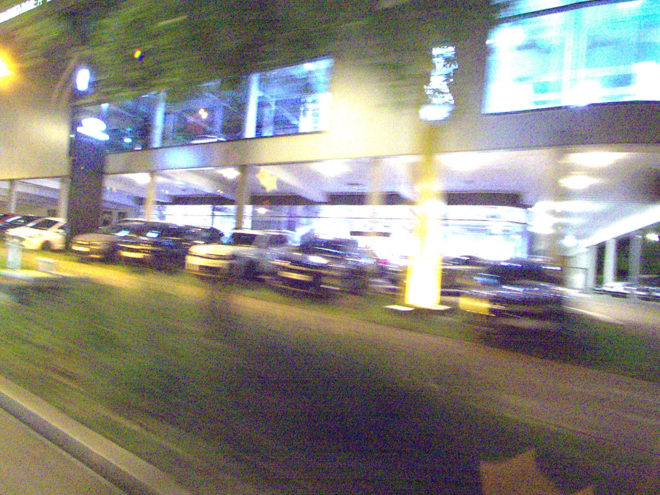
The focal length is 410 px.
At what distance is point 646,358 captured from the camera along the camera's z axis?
726 cm

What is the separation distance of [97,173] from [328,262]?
524 inches

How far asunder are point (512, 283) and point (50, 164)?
85.1 feet

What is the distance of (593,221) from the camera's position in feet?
92.3

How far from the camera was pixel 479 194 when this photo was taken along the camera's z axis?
2160 centimetres

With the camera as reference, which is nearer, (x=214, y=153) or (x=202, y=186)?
(x=214, y=153)

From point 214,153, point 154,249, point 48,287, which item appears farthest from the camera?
point 214,153

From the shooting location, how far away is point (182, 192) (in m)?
29.2

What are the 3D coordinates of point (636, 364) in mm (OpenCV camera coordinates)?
(4972, 1835, 6845)

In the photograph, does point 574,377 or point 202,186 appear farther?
point 202,186

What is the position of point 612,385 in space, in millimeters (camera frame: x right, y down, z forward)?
(3946, 1862, 5868)

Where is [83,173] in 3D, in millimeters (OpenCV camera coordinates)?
(-10585, -3039, 17055)

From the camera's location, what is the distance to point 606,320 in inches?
448

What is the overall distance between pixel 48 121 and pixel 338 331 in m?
25.5

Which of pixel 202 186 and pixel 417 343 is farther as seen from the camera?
pixel 202 186

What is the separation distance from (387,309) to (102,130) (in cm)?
1507

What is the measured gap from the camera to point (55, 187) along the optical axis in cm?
2878

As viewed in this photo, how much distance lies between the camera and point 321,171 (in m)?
19.5

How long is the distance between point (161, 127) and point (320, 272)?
5.45 metres

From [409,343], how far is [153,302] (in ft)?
13.5

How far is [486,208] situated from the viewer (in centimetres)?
2630

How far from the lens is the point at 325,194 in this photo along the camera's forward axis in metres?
25.0

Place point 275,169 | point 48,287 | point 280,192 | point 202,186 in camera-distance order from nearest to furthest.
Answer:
point 48,287
point 275,169
point 202,186
point 280,192
